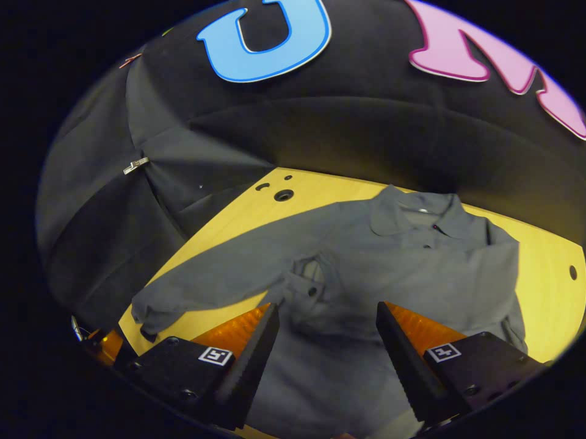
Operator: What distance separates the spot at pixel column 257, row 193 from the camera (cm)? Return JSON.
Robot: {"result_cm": 58.6}
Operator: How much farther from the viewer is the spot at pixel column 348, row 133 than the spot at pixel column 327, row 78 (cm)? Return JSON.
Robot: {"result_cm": 11.0}
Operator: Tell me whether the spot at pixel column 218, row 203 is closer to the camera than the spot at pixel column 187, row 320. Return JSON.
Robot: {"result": false}
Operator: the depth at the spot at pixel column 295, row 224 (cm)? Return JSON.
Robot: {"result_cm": 41.8}
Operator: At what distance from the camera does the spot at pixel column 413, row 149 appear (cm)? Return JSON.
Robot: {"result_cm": 31.2}
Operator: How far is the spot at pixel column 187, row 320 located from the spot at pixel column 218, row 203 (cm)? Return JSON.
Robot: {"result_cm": 59.4}
